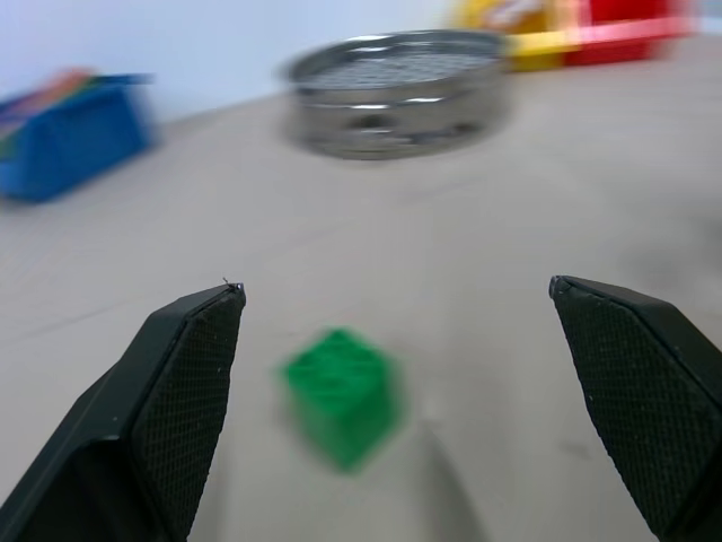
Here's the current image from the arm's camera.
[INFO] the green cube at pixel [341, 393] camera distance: 13.5 cm
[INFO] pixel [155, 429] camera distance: 6.1 cm
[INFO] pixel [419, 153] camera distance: 36.9 cm
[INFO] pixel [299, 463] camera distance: 15.1 cm
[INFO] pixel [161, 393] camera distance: 6.3 cm
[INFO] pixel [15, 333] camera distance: 24.5 cm
